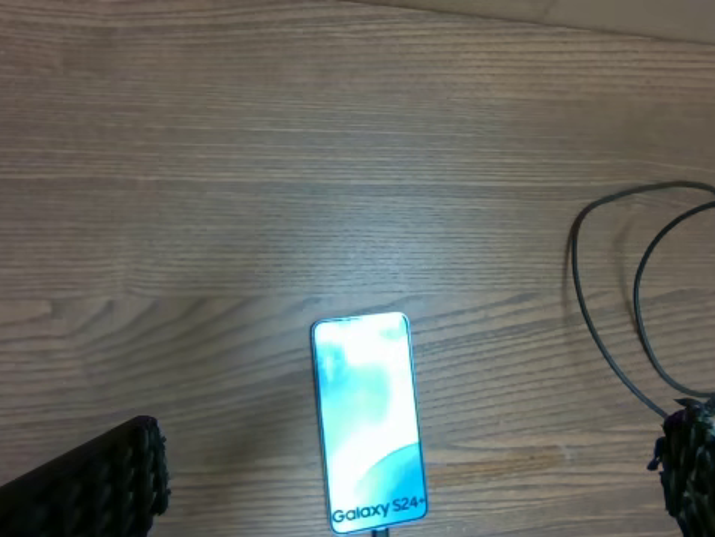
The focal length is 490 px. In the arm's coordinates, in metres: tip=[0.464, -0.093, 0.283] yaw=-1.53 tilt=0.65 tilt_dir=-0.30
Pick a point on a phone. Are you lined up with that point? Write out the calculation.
Phone: at (376, 497)
Going straight down, the gripper lands at: (305, 370)
Offset right in the picture ≈ 0.055 m
Offset up in the picture ≈ -0.093 m
Picture right, in the arm's axes = (cos(yaw), sin(yaw)) = (cos(-1.53), sin(-1.53)) = (0.041, -0.999)
Picture up, in the arm's axes = (-sin(yaw), cos(yaw)) = (0.999, 0.041)
Move = offset right * picture right + offset up * picture up = 0.055 * (0.041, -0.999) + (-0.093) * (0.999, 0.041) = (-0.091, -0.059) m
Goal = tip + move = (0.464, -0.093) + (-0.091, -0.059) = (0.373, -0.152) m
Length of the move = sqrt((-0.091)^2 + (-0.059)^2) = 0.108 m
Lined up (within 0.02 m)? 0.108 >= 0.02, so no
